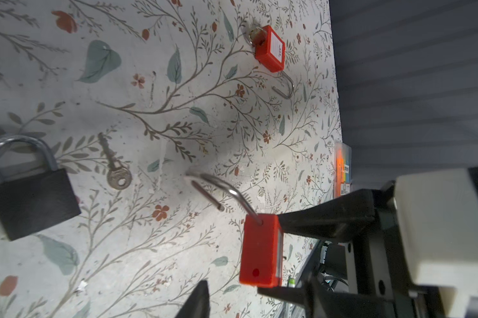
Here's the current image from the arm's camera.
The alignment correction needed for the key at 118,174 in the gripper's frame is 101 millimetres left and 12 millimetres up.
The lateral move that lines the hand up with the black metal padlock is 119 millimetres left.
The distance between the lens and the key at 118,174 is 160 millimetres.
